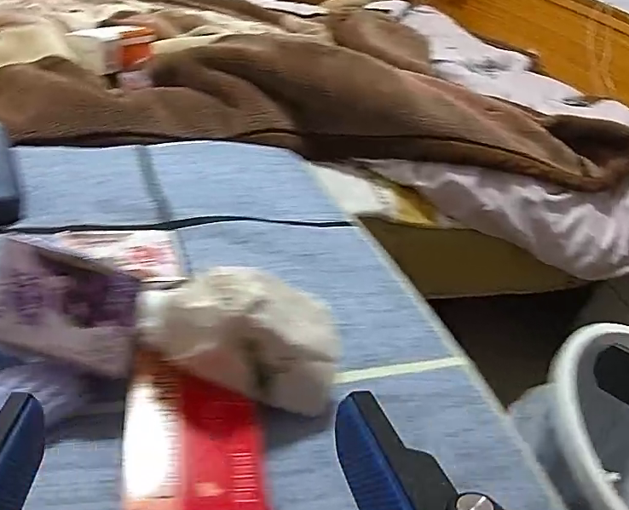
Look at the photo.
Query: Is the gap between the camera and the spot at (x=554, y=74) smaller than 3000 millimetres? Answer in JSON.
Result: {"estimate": true}
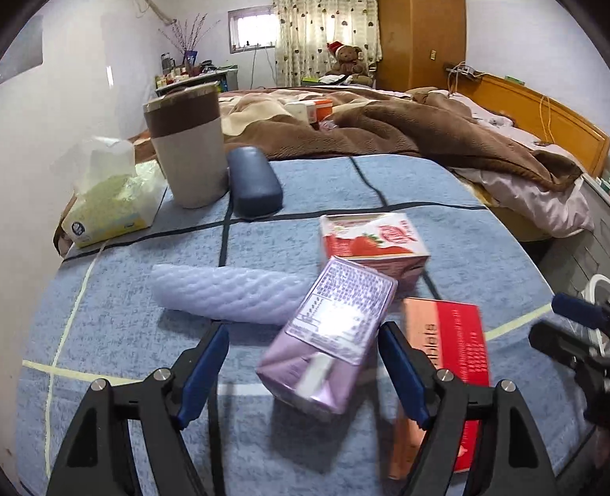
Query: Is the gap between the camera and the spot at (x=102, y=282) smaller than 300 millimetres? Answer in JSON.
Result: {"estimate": true}
